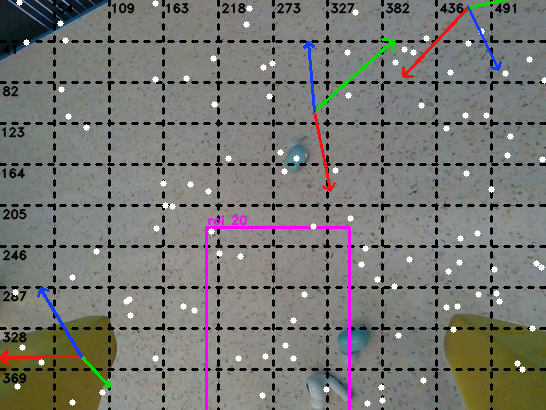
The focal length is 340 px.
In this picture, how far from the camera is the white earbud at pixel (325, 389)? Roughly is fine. 23 cm
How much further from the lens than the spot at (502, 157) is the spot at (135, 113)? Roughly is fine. 17 cm
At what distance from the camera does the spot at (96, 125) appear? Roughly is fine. 42 cm
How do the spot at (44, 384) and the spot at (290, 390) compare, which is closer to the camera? the spot at (44, 384)
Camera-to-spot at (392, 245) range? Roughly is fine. 24 cm
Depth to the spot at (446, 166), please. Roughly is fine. 24 cm
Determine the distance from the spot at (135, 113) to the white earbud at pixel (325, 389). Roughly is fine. 35 cm
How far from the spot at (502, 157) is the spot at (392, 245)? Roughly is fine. 9 cm
